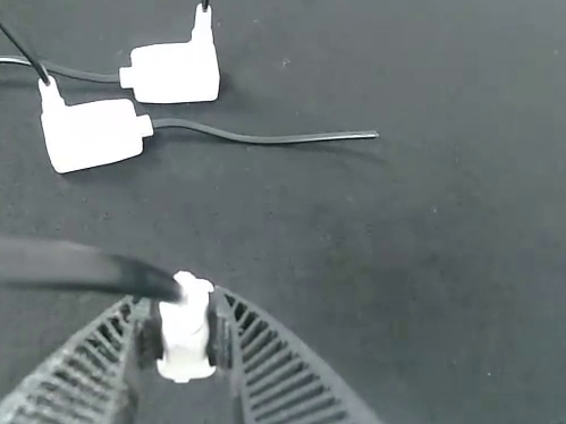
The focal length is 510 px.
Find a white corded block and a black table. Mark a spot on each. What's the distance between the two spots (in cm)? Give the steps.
White corded block: at (94, 135), depth ≈ 26.4 cm
Black table: at (431, 240), depth ≈ 26.9 cm
Offset across the image ≈ 18.3 cm
Depth offset = 26.9 - 26.4 = 0.5 cm
Straight-line distance = √(offset across the image² + depth offset²) = √(18.3² + 0.5²) = 18.3 cm
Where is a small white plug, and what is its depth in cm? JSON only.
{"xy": [185, 344], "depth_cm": 12.1}
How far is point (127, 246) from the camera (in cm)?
25.8
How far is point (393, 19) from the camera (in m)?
0.316
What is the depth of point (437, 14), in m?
0.319
